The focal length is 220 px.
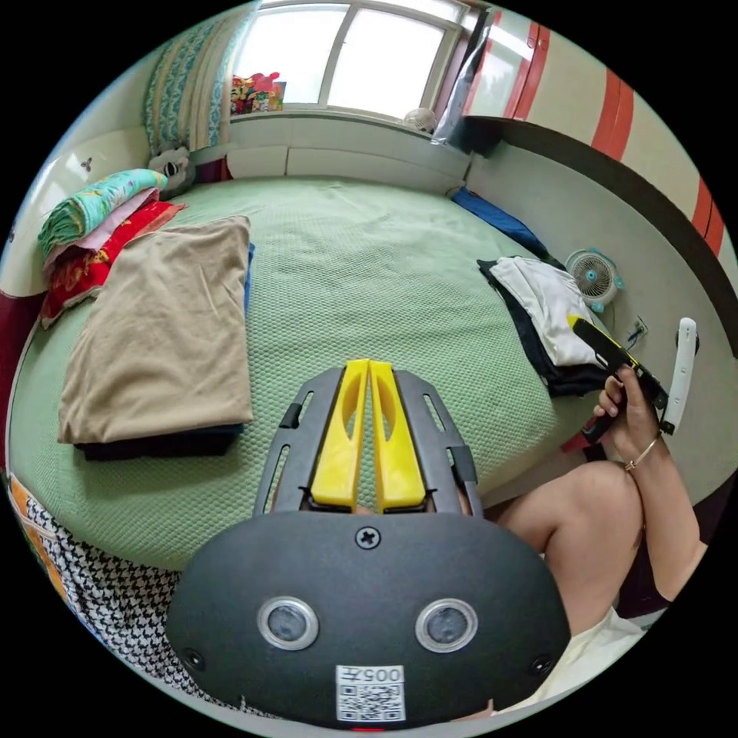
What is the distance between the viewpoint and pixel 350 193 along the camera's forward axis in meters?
0.81

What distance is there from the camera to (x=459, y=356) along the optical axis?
322 mm

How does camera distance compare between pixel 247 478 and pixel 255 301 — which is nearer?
pixel 247 478

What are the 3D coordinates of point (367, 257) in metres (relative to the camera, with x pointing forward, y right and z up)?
(0.425, -0.012, 0.251)

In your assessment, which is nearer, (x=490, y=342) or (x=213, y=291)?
(x=213, y=291)

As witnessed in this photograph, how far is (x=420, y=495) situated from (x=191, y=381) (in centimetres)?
23.8

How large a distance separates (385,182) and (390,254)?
125.5 centimetres

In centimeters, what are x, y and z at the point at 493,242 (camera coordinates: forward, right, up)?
(76.2, 53.7, 58.1)

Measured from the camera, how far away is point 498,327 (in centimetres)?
38.3

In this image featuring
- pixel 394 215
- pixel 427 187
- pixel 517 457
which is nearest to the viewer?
pixel 517 457

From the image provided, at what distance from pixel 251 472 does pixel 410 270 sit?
0.46 m

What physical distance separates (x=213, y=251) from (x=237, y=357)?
0.19 meters

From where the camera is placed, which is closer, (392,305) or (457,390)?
(457,390)

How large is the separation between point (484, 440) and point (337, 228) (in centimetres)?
58.3

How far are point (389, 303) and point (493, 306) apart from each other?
25.1cm

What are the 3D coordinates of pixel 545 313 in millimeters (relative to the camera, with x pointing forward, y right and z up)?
(344, 350, 123)

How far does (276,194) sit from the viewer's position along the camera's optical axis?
671mm

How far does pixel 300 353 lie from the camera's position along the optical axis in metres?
0.27

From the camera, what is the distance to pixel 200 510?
0.15 metres

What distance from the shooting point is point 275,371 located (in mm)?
251

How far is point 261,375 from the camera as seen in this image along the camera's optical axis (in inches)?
9.69

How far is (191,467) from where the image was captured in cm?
17.2

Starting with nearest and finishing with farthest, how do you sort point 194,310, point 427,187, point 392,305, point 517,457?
1. point 194,310
2. point 517,457
3. point 392,305
4. point 427,187
